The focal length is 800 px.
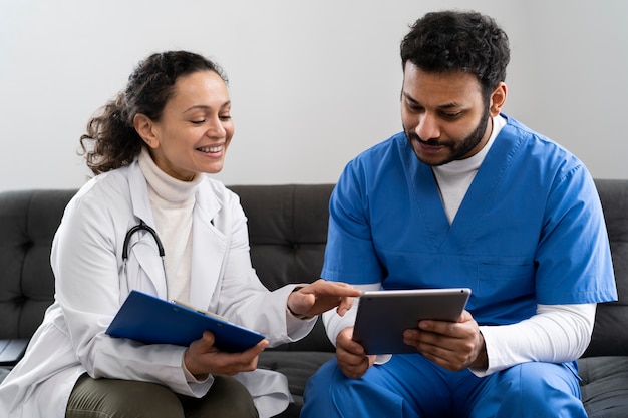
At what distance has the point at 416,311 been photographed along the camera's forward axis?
1.50 metres

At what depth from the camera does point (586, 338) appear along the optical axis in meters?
1.69

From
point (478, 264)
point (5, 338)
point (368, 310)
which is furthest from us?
point (5, 338)

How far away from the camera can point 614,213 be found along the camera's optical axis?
2242 mm

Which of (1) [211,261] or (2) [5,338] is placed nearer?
(1) [211,261]

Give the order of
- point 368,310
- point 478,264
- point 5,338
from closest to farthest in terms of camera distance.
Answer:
point 368,310
point 478,264
point 5,338

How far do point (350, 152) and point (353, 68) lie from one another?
0.93 ft

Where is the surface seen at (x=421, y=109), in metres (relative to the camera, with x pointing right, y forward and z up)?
(0.24, 1.75, 0.22)

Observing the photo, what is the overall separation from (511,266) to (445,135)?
0.33 metres

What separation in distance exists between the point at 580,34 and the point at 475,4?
14.0 inches

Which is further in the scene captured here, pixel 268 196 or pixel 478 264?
pixel 268 196

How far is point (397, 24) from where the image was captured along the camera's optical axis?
2674 millimetres

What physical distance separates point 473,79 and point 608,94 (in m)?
1.05

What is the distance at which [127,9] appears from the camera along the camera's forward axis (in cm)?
271

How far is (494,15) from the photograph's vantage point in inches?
105

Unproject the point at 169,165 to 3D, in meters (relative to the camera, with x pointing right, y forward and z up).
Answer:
(-0.35, 1.93, 0.10)

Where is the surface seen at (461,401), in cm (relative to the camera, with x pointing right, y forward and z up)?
(33, 177, -43)

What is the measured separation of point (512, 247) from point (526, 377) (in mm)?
326

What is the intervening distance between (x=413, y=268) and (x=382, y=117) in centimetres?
98

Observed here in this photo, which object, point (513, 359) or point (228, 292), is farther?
point (228, 292)

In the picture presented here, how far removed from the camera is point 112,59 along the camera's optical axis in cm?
273

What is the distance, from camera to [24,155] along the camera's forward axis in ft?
9.13

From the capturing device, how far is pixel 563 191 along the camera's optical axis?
5.78ft
